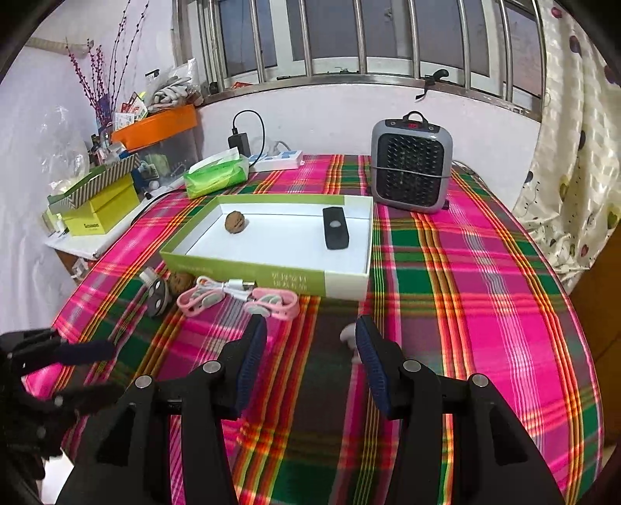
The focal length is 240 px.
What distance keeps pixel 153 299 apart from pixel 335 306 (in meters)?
0.197

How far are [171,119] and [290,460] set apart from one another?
728 millimetres

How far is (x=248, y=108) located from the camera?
57.2 centimetres

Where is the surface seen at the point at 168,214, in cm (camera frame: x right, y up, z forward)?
(-27.9, 9.2, 40.9)

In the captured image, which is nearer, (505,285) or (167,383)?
(167,383)

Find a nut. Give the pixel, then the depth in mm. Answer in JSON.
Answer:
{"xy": [181, 280], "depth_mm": 232}

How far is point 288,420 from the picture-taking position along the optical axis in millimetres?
141

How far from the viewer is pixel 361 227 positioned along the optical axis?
1.002ft

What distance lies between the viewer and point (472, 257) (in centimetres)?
24.5

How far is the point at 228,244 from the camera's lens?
30.6 cm

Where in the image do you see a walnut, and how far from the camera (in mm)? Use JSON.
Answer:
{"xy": [236, 222], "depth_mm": 310}

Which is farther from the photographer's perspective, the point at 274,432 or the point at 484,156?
the point at 484,156

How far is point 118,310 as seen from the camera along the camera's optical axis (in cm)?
22.9

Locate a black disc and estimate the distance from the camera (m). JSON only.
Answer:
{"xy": [157, 297], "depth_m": 0.220}

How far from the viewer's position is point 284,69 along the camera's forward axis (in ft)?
1.720

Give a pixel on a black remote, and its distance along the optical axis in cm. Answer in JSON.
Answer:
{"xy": [336, 233], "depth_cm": 26.5}

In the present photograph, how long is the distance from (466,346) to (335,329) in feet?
0.391

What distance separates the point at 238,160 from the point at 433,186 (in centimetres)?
38.3

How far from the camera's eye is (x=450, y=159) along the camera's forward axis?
0.260m

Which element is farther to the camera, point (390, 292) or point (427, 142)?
point (427, 142)

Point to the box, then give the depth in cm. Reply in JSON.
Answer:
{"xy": [248, 270], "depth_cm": 22.4}

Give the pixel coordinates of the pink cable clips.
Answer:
(272, 301)

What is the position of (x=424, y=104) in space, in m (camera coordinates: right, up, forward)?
(0.289, 0.390, 0.453)
